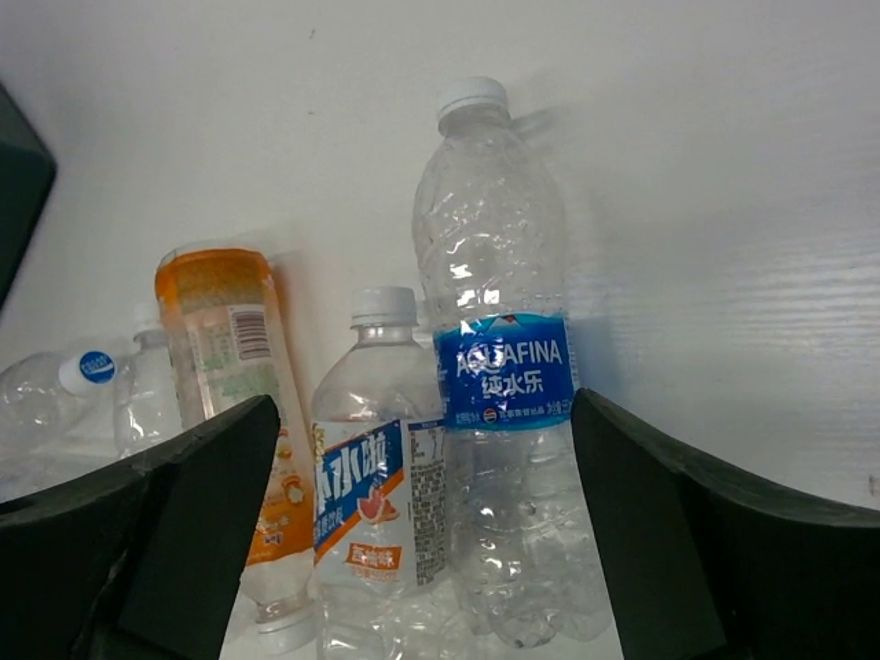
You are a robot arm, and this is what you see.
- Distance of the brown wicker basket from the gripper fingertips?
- I can't answer that: there isn't a brown wicker basket in the photo.
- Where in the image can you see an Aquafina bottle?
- <502, 371>
